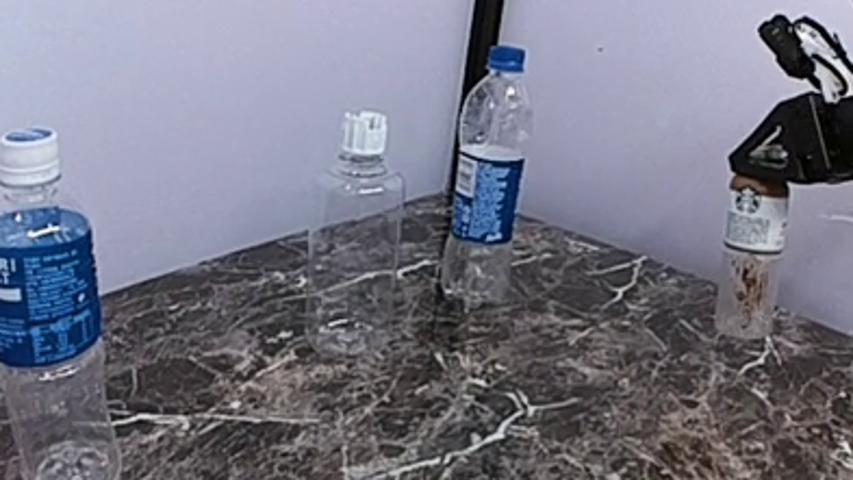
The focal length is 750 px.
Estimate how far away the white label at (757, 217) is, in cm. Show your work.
Physical span ≈ 4.6 cm
Endpoints: (753, 250), (761, 196)
Span in the image = √((761 − 753)² + (250 − 196)²) = 55 px
Distance from the camera = focal length × physical span ÷ span in the image = 750 × 4.6 ÷ 55 = 62.7 cm
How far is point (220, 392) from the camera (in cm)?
50.3
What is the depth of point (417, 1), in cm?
85.5
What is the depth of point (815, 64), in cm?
53.4
